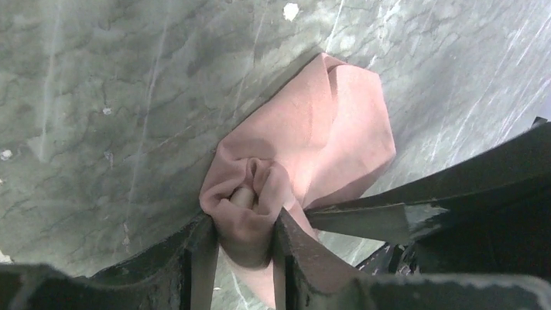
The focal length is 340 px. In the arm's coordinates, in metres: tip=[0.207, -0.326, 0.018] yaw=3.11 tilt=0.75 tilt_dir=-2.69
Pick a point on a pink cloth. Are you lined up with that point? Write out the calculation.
Pink cloth: at (304, 156)
Spot straight below the gripper: (243, 208)
Offset right in the picture ~ 0.038 m
Offset up in the picture ~ 0.014 m
Picture right, in the arm's axes = (cos(yaw), sin(yaw)) = (cos(3.11), sin(3.11)) = (-1.000, 0.032)
Picture up, in the arm's axes = (-sin(yaw), cos(yaw)) = (-0.032, -1.000)
Move = offset right * picture right + offset up * picture up = 0.038 * (-1.000, 0.032) + 0.014 * (-0.032, -1.000) = (-0.038, -0.013) m
Target = tip + move = (0.207, -0.326) + (-0.038, -0.013) = (0.169, -0.339) m
Length of the move = sqrt((-0.038)**2 + (-0.013)**2) = 0.040 m
Lined up (within 0.02 m)? 0.040 >= 0.02, so no
